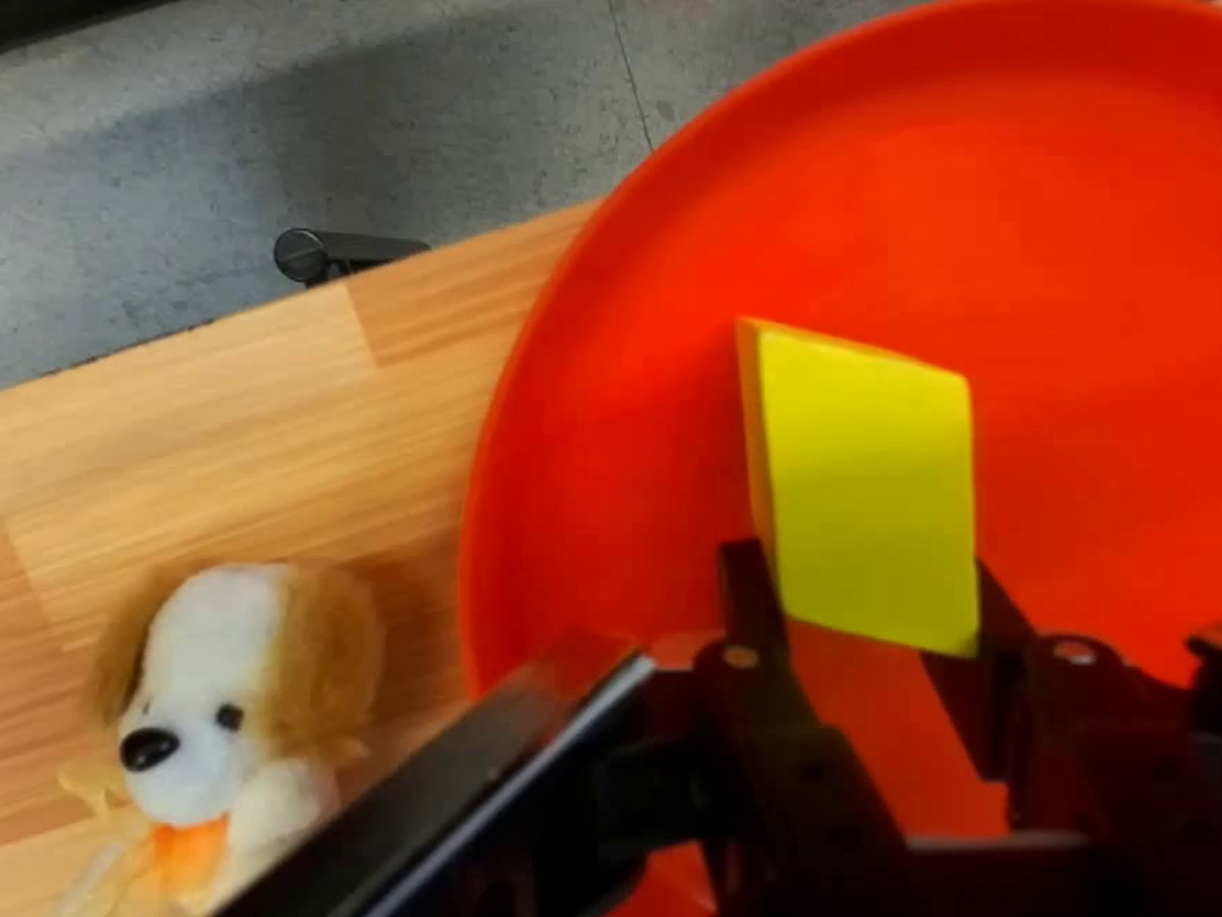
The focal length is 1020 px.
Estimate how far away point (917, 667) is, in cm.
18.4
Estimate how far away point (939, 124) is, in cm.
16.3
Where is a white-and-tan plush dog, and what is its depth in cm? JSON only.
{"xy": [239, 655], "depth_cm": 15.6}
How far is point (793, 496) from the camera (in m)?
0.15
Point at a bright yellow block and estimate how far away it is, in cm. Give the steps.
Pixel: (857, 414)
Endpoints: (853, 345), (863, 635)
Apparent size = √((863 − 853)² + (635 − 345)²) = 290 px
Physical size ≈ 4.2 cm
Depth = focal length × physical size ÷ apparent size = 1020 × 4.2 ÷ 290 = 14.8 cm
